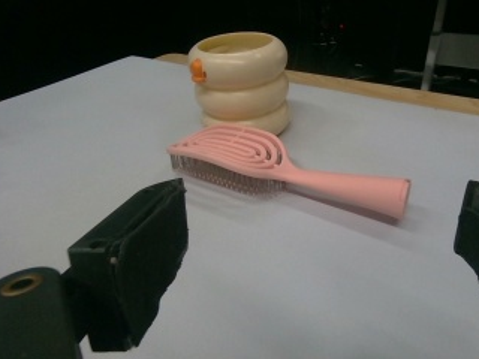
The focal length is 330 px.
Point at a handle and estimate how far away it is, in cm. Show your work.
Pixel: (373, 192)
Endpoints: (301, 169), (406, 200)
Size in the image = sqrt((406 - 301)^2 + (200 - 169)^2) = 109 px
True size ≈ 8.7 cm
Depth = focal length * true size / size in the image = 330 * 8.7 / 109 = 26.3 cm
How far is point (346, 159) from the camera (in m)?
0.325
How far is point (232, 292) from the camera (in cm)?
21.3
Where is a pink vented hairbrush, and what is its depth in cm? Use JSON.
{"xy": [234, 154], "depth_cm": 28.4}
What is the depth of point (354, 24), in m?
1.810
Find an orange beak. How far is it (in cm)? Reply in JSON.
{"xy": [199, 75], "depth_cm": 30.9}
